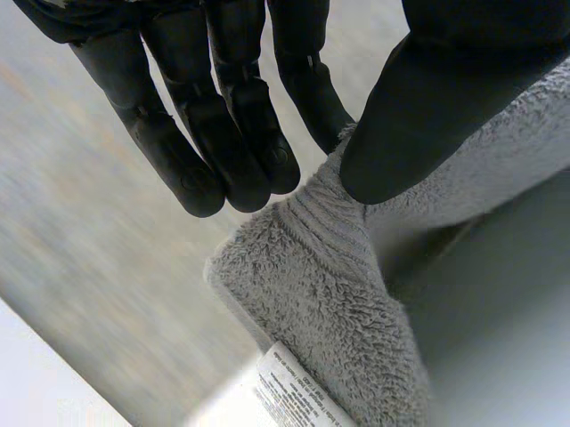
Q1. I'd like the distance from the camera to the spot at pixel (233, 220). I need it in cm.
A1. Roughly 53.0 centimetres.

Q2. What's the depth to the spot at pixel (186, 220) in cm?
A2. Depth: 52.0 centimetres.

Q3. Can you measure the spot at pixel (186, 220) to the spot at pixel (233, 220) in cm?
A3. Around 7.0 centimetres.

